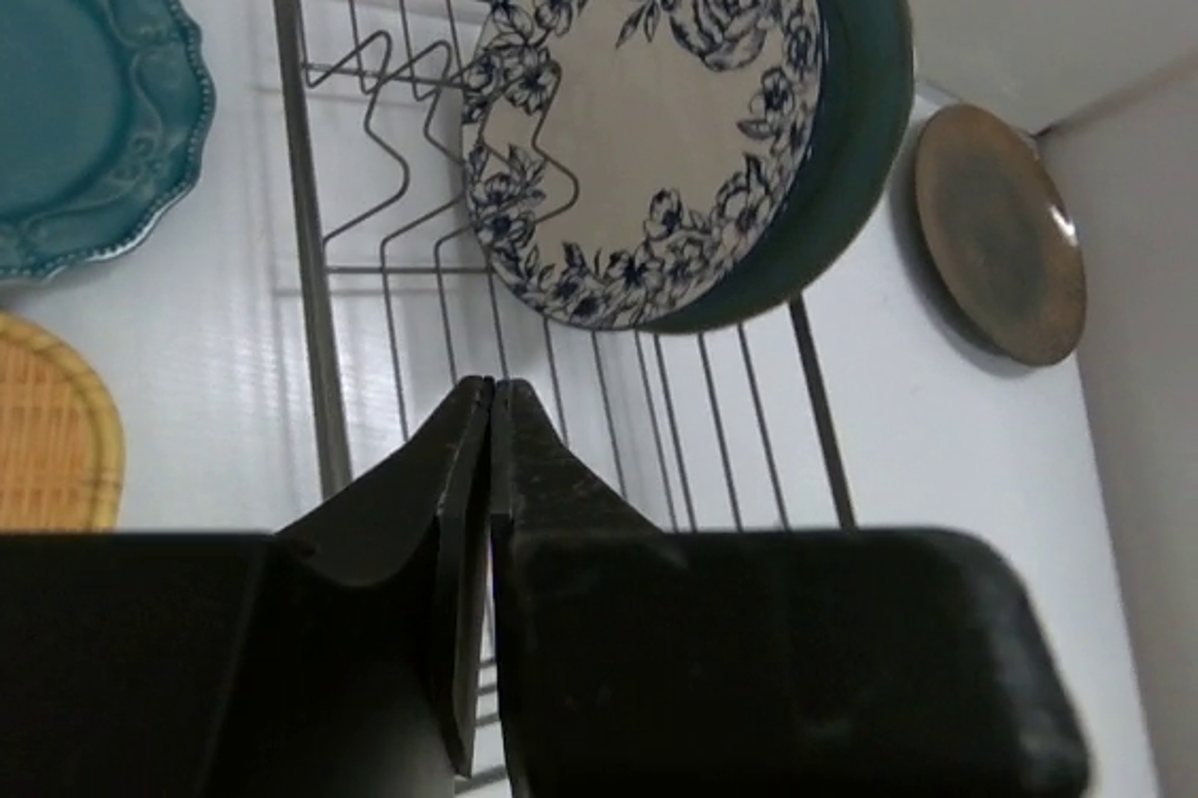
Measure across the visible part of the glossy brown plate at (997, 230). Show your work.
Real span: about 24.2 cm
Edge pixels: (936, 113), (1060, 360)
Span in pixels = sqrt((1060 - 936)^2 + (360 - 113)^2) = 276 px
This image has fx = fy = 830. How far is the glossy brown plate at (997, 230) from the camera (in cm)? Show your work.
Distance from the camera = focal length * real span / span in pixels = 830 * 24.2 / 276 = 72.8 cm
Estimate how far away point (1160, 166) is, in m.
0.790
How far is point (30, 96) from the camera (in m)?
0.363
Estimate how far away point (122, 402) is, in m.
0.352
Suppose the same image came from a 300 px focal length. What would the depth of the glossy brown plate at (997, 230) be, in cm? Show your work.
Distance from the camera = focal length * real span / span in pixels = 300 * 24.2 / 276 = 26.3 cm
